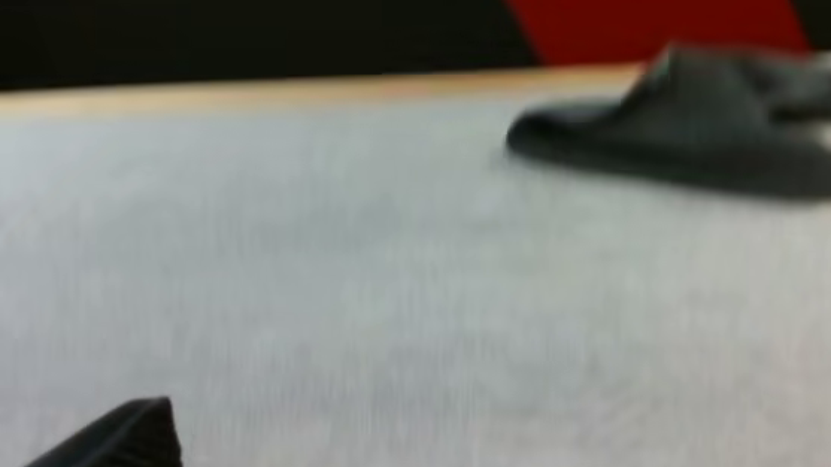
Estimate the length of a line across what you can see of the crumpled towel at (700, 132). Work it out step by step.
True size ~ 9.5 cm
Edge pixels: (695, 187), (710, 48)
Size in the image = sqrt((710 - 695)**2 + (187 - 48)**2) = 140 px
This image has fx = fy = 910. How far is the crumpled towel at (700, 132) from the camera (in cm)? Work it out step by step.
Distance = focal length * true size / size in the image = 910 * 9.5 / 140 = 61.8 cm
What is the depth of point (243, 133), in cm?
76.7
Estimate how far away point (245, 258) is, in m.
0.629
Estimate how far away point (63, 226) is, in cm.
71.6
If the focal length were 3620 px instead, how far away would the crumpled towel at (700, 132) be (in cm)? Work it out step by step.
Distance = focal length * true size / size in the image = 3620 * 9.5 / 140 = 245.6 cm
